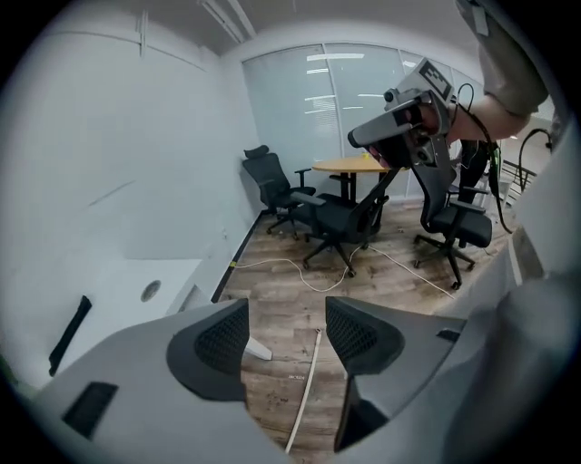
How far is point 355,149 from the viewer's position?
159.8cm

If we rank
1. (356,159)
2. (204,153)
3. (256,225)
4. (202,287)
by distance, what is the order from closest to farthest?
(202,287) → (204,153) → (356,159) → (256,225)

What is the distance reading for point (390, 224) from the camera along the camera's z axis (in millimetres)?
1433

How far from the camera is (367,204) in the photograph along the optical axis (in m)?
0.669

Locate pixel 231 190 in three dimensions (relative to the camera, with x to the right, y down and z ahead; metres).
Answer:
(-0.627, -0.464, 1.420)

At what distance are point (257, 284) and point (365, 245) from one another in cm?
104.4

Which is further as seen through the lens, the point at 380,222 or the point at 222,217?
the point at 380,222

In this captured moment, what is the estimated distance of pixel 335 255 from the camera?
4.029 feet

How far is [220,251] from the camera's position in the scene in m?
1.165

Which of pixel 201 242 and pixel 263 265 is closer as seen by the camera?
pixel 201 242

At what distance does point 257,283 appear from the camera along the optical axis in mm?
1132

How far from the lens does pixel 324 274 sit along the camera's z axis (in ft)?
3.519

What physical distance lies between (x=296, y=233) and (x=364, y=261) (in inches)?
30.69

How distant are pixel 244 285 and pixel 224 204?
81.2 centimetres

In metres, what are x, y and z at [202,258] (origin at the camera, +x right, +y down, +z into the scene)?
(-0.653, 0.203, 0.949)

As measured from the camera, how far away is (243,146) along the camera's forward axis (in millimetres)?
1688

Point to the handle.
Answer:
(304, 389)

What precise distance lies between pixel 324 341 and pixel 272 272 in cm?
70.7
